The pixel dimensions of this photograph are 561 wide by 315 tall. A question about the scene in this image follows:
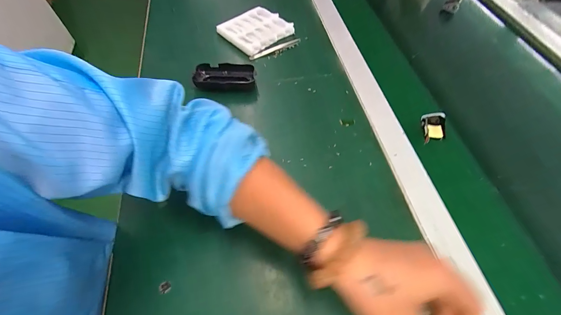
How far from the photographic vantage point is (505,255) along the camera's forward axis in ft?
1.13

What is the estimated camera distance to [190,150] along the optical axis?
0.24m

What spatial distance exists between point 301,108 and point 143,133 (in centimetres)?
30.3

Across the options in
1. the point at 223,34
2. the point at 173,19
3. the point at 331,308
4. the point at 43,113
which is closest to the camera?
the point at 43,113

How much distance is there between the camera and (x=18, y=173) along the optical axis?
168 mm

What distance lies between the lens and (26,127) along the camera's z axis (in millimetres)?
161

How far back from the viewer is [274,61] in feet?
1.74

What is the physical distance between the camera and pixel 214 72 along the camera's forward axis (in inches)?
19.30

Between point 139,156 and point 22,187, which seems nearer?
point 22,187

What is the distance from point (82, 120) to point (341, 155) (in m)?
0.33

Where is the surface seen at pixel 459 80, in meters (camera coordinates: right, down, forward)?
(0.350, -0.150, 0.517)

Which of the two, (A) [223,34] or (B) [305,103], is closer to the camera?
(B) [305,103]

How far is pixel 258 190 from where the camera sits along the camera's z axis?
9.49 inches

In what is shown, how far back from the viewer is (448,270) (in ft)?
0.68

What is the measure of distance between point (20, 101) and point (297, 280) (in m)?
0.33

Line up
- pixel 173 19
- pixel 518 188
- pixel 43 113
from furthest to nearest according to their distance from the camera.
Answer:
pixel 173 19 > pixel 518 188 > pixel 43 113

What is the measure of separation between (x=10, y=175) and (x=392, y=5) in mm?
1184

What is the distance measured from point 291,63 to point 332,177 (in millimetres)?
262

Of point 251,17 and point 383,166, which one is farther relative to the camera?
point 251,17

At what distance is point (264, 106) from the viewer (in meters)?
0.47

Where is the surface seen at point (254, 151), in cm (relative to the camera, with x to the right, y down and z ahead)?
(-2.5, -0.6, 25.9)

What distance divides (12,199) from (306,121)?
367mm

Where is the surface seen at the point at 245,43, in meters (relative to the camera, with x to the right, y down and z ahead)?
(-0.071, -0.228, 0.531)
